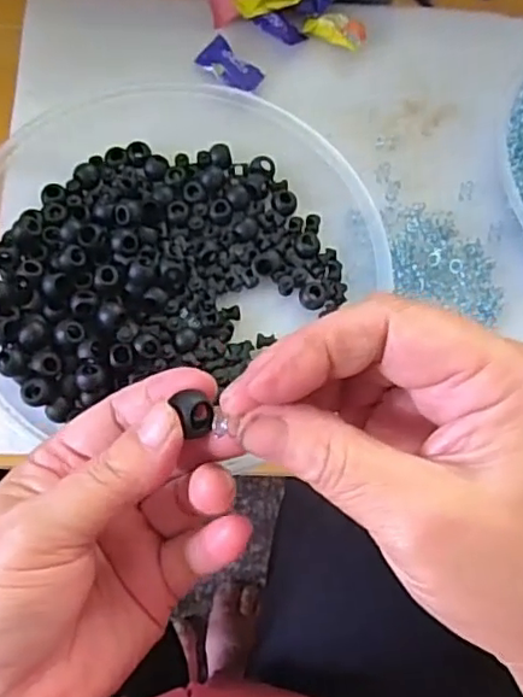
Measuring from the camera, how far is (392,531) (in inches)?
7.10

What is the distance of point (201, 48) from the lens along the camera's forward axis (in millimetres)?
477

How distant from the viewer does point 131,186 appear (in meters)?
0.418

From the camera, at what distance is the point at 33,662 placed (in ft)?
0.660

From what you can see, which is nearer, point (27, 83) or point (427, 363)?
point (427, 363)

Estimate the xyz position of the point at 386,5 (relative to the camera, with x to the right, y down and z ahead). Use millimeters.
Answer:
(92, -254, 521)

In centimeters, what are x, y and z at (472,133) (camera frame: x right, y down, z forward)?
(14.2, -14.5, 47.0)

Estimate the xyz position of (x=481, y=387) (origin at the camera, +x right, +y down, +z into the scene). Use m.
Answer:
(0.059, 0.011, 0.185)

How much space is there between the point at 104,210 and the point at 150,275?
54mm

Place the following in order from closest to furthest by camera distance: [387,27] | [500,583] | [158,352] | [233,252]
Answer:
[500,583]
[158,352]
[233,252]
[387,27]

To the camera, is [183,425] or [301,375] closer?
[301,375]

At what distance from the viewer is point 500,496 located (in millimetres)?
177

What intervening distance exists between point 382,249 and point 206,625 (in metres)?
0.619

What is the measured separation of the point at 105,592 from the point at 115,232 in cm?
22.3

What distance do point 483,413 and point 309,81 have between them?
352 millimetres

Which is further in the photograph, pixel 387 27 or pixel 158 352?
pixel 387 27

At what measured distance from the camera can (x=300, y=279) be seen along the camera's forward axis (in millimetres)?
404

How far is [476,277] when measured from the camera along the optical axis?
0.415 m

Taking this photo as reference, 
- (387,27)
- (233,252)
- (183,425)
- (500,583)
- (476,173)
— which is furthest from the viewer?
(387,27)

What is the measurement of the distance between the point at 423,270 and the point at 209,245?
0.129m

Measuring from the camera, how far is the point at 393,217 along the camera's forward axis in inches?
17.01

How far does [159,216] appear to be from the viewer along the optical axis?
16.16 inches

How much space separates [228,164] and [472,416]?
11.35 inches
